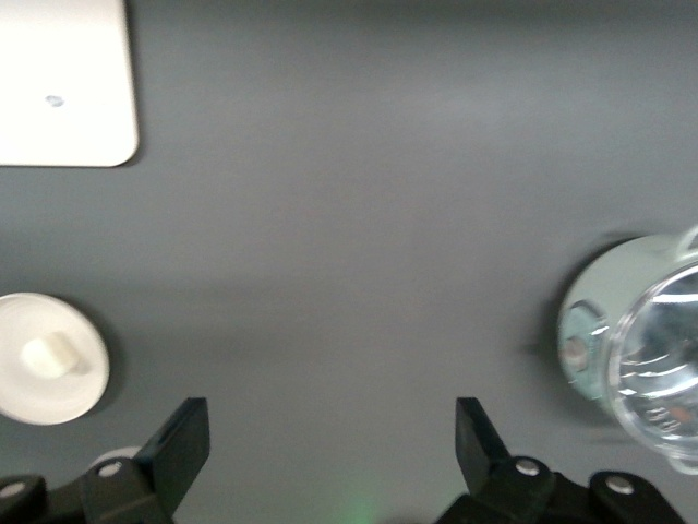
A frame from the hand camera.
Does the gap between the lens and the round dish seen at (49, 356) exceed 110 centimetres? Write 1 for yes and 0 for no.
0
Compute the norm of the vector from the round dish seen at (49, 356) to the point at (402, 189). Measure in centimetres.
53 centimetres.
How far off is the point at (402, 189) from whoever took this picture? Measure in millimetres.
554 millimetres.
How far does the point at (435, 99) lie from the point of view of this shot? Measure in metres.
0.53 metres.
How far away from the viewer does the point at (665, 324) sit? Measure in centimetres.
55 centimetres.
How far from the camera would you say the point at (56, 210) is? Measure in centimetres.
57 centimetres.
